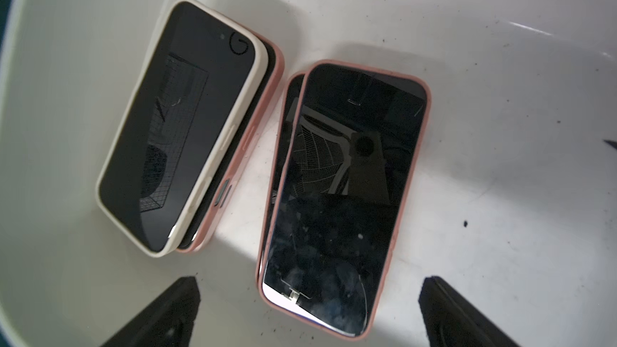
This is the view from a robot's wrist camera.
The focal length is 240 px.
Which side would I find the pink-cased phone seen at (419, 81) on relative to my fingers, left or right?
right

Estimate depth: the pink-cased phone seen at (419, 81). Measure in centimeters.
12.6 centimetres

how far up or down should you move the gripper, in its own frame, to line up on the pink-cased phone seen at (419, 81) in centimeters?
6.5 centimetres up

